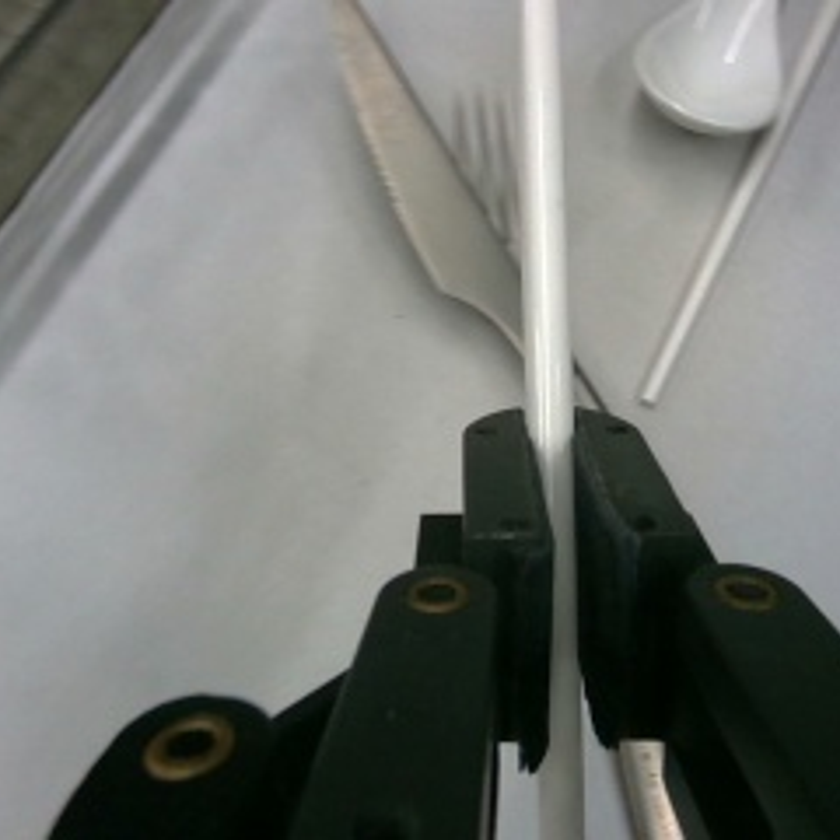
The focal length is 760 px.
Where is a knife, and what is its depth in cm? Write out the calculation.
Location: (463, 253)
Edge pixels: (391, 194), (452, 160)
Span in the image = √((452 − 391)² + (194 − 160)²) = 70 px
Actual span ≈ 1.8 cm
Depth = focal length × actual span / span in the image = 760 × 1.8 / 70 = 19.5 cm
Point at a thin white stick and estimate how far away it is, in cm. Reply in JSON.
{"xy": [768, 145], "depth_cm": 22.4}
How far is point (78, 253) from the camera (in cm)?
19.9
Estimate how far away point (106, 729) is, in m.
0.168
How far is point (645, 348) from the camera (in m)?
0.203
